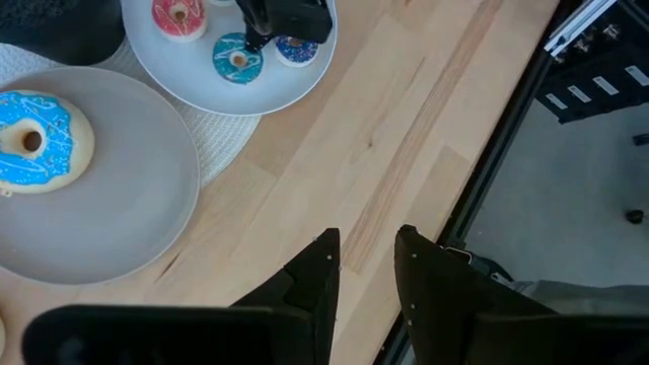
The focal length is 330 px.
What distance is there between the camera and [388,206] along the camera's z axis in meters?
0.36

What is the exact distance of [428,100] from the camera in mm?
382

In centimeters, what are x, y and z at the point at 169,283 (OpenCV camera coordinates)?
(-14.8, 9.2, 30.7)

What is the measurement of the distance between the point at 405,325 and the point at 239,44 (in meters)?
0.34

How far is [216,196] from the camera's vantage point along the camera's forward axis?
1.053ft

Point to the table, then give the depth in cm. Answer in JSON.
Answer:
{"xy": [406, 133], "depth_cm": 37.3}

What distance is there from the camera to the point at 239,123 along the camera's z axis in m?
0.33

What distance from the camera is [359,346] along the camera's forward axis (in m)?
0.35

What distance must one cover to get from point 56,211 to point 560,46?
595 mm

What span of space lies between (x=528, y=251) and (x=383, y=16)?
1401 millimetres

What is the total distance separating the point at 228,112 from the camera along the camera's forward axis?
311 mm

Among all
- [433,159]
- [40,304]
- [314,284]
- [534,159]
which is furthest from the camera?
[534,159]

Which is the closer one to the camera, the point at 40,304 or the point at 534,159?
the point at 40,304

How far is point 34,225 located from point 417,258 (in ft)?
1.11

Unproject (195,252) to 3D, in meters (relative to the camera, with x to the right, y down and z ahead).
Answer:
(-0.127, 0.064, 0.314)

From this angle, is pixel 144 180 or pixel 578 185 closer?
pixel 144 180

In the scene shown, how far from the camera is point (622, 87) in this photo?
0.52 meters

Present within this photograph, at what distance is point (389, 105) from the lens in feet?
1.21
